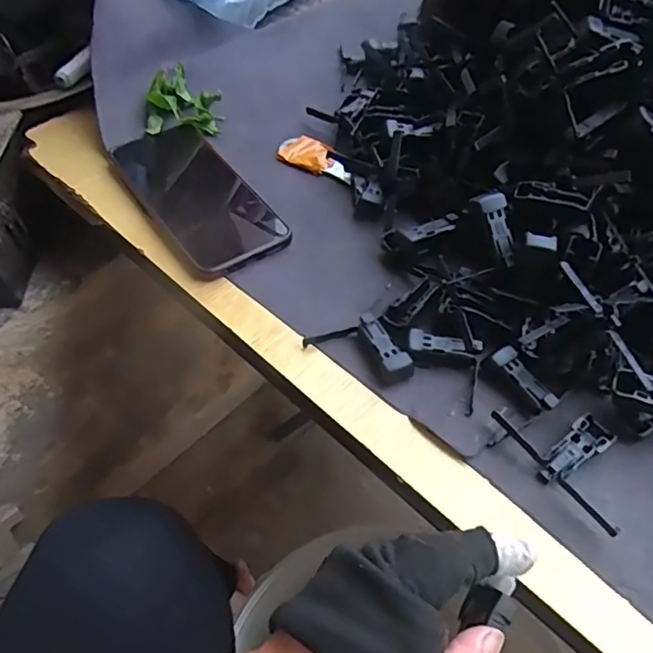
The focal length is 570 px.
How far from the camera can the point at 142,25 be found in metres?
0.517

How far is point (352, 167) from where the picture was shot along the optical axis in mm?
464

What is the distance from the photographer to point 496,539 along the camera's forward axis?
0.259m

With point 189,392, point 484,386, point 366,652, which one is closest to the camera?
point 366,652

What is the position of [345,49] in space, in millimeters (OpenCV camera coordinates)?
(20, -293, 606)

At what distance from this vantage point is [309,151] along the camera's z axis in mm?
487

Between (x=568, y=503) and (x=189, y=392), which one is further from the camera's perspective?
(x=189, y=392)

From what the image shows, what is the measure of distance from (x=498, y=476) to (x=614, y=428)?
80mm

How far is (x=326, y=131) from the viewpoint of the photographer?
1.671 feet

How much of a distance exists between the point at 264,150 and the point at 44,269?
0.232m

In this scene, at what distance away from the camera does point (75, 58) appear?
501 mm

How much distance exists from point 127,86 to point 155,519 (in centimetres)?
36.9

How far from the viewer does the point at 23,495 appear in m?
0.637

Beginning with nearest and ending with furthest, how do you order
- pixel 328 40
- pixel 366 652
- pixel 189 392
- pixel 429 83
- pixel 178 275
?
pixel 366 652
pixel 178 275
pixel 429 83
pixel 328 40
pixel 189 392

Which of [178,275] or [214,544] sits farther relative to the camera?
[214,544]

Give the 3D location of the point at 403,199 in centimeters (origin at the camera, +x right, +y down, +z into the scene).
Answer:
(5.9, -9.6, 43.4)

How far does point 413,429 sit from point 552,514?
8.6 centimetres

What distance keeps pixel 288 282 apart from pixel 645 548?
266 millimetres

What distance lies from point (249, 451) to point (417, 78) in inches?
23.11

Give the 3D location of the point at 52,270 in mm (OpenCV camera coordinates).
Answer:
(-255, -52, 531)

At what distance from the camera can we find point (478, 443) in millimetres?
330

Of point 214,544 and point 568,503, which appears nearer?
point 568,503

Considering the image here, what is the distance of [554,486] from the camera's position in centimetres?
31.8
